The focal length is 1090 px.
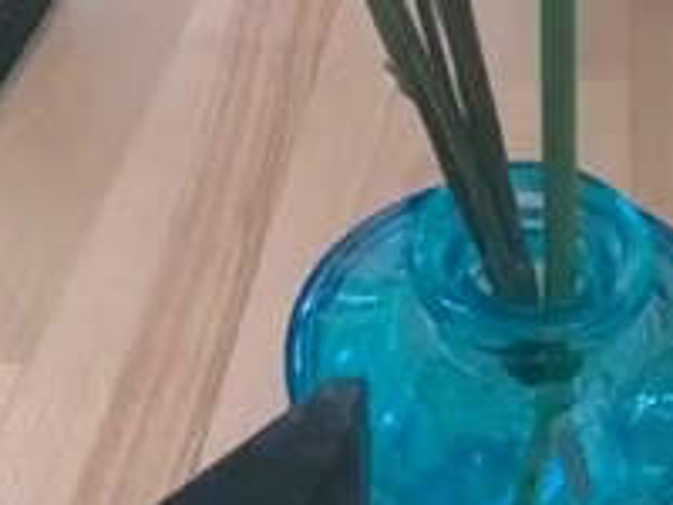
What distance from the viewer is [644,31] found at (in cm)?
33.7

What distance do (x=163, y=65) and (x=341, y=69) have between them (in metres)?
0.055

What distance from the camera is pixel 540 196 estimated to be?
0.433ft

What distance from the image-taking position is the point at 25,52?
0.350 meters

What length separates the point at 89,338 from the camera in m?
0.267

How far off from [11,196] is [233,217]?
6.2 cm

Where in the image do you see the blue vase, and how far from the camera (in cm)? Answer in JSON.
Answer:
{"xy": [516, 432], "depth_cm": 12.7}

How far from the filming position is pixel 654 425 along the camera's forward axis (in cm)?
12.8

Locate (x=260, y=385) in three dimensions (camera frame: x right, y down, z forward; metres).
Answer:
(-0.017, 0.030, 0.253)

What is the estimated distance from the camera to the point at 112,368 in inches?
10.23

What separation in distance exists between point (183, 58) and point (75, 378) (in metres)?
0.122

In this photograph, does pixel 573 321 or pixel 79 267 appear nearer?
pixel 573 321

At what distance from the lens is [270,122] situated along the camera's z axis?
31.8 centimetres

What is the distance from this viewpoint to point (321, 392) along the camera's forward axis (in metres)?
0.101

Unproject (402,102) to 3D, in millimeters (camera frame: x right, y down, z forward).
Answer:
(20, -44, 320)

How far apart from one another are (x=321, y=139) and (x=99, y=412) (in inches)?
4.03
